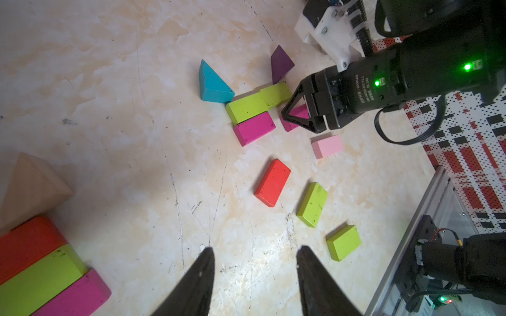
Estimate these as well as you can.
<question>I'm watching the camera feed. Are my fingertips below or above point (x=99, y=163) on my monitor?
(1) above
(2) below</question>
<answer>2</answer>
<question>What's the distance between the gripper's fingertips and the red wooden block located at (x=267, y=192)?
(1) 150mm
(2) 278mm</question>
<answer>1</answer>
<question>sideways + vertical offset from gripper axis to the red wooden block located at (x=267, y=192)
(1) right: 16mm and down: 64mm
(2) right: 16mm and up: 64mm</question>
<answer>1</answer>
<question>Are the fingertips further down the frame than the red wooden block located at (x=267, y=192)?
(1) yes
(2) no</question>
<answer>1</answer>
